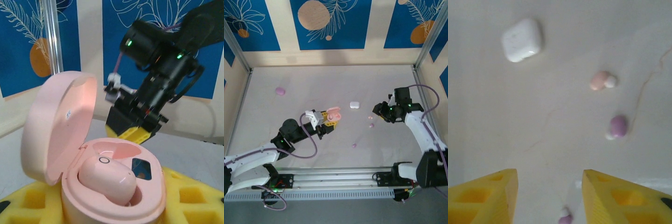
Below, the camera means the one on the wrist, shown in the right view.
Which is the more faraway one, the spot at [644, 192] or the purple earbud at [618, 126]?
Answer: the purple earbud at [618, 126]
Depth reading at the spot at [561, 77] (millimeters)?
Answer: 229 millimeters
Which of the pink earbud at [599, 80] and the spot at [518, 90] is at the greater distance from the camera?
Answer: the spot at [518, 90]
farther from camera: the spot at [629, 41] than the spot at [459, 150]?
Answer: no
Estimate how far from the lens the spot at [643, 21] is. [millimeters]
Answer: 174 millimeters
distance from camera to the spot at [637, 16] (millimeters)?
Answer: 176 millimeters
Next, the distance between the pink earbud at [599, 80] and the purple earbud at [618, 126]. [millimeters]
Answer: 51 millimeters
